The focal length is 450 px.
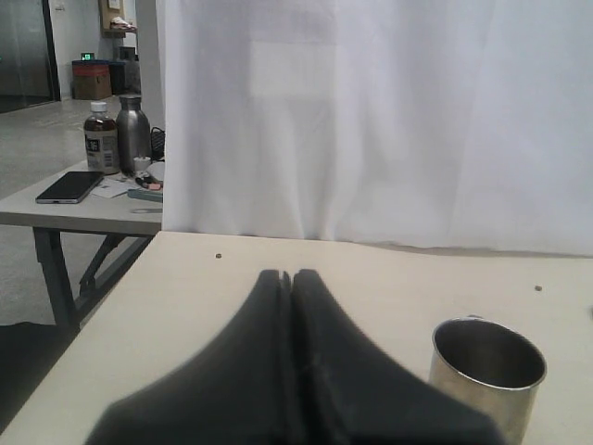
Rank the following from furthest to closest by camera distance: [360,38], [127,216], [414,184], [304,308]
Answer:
[127,216] → [414,184] → [360,38] → [304,308]

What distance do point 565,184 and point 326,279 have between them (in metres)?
0.376

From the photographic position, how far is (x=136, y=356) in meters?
0.453

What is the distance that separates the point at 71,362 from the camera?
442 millimetres

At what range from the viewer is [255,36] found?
0.615 meters

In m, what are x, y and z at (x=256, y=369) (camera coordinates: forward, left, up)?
(0.069, 0.006, -0.025)

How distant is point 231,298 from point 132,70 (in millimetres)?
4687

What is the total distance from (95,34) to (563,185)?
5029 millimetres

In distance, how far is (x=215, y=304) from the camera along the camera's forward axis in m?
0.542

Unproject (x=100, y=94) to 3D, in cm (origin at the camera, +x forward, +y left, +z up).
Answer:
(472.1, 199.3, 110.0)

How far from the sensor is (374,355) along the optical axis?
0.249 feet

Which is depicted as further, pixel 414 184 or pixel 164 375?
pixel 414 184

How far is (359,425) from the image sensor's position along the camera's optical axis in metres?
0.052

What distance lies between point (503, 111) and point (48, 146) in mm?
3473

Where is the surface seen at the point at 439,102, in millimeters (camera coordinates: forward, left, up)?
(634, -201, 137)

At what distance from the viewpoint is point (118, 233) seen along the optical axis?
32.23 inches

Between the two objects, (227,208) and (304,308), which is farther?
(227,208)

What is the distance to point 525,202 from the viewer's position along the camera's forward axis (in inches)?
26.68

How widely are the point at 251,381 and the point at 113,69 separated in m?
5.202

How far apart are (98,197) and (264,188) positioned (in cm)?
40.0

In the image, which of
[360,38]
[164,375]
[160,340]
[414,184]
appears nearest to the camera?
[164,375]

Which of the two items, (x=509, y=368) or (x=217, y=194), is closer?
(x=509, y=368)

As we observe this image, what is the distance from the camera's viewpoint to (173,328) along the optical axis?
49.7 centimetres
